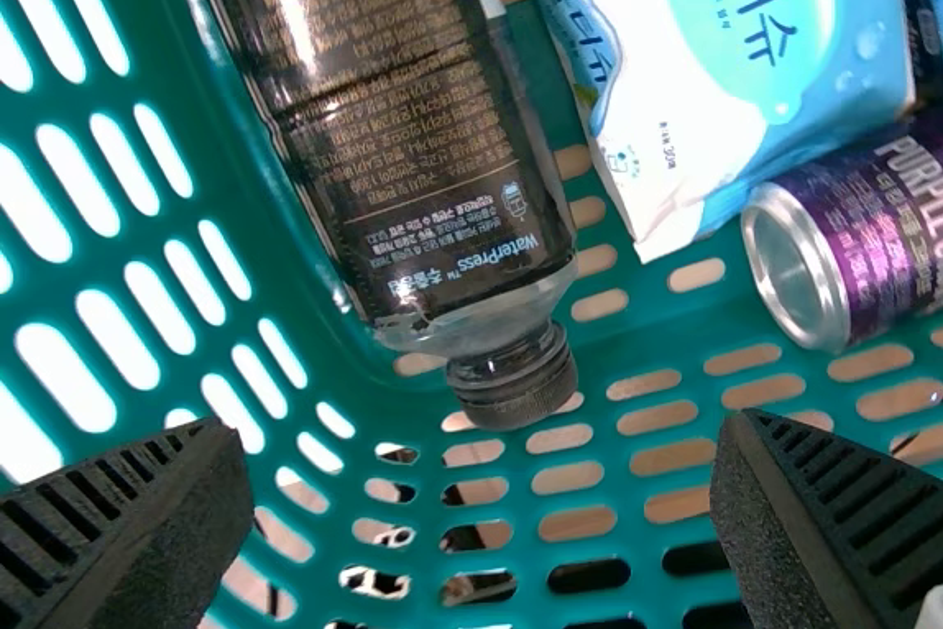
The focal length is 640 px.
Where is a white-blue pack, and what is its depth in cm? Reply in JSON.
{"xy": [771, 92], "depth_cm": 16.8}
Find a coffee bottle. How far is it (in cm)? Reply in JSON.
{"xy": [409, 173], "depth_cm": 14.8}
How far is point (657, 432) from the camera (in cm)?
19.8
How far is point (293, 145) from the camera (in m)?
0.15
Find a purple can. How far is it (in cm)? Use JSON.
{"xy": [906, 222], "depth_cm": 16.9}
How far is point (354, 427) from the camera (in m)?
0.23
